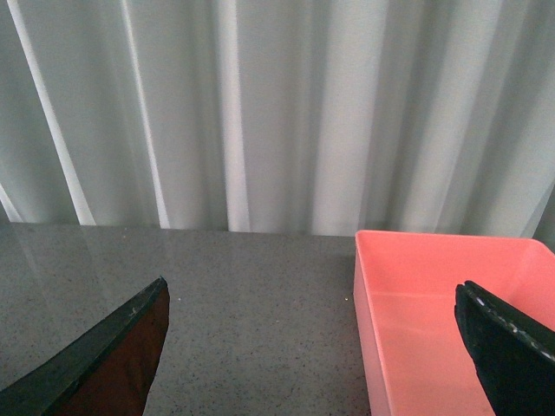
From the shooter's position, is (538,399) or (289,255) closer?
(538,399)

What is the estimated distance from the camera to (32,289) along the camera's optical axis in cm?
52.0

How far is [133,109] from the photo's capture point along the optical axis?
1.976 feet

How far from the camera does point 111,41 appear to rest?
0.55 m

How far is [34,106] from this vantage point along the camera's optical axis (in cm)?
59.0

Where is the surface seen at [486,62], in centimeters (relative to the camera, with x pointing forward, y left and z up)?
(48.0, -29.2, 21.0)

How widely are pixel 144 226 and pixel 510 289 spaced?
25.81 inches

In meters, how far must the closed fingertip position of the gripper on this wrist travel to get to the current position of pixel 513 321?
0.05

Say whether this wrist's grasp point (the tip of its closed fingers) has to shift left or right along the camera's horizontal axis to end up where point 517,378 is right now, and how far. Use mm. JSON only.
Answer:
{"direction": "right", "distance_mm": 46}

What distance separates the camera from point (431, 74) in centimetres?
52.0

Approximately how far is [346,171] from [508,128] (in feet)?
0.89

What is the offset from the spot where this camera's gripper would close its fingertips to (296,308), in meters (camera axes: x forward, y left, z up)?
(0.395, -0.019, -0.115)

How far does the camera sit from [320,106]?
0.56m

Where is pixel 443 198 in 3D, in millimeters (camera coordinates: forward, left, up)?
(604, -292, 24)

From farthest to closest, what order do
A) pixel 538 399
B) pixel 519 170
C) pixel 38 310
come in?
pixel 519 170 → pixel 38 310 → pixel 538 399

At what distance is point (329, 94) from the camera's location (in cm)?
54.3

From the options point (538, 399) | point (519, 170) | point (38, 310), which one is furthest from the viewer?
point (519, 170)

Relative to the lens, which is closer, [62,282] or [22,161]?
[62,282]

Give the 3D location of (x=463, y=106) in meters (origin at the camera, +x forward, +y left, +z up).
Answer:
(0.514, -0.279, 0.159)

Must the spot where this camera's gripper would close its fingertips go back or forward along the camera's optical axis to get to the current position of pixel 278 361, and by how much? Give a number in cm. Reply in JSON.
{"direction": "forward", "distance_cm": 31.7}

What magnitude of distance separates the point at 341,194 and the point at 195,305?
1.046ft

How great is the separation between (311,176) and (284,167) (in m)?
0.05

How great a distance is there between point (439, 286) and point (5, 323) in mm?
613

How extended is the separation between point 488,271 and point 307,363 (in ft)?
0.98

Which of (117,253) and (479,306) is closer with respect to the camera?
(479,306)

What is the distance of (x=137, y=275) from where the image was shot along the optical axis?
551 mm

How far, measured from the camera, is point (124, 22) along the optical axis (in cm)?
48.9
